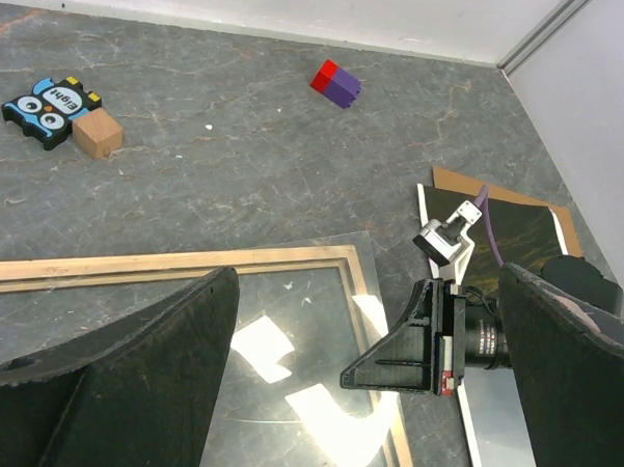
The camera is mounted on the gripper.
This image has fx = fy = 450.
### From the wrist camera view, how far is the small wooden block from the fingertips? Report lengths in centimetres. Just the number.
37.5

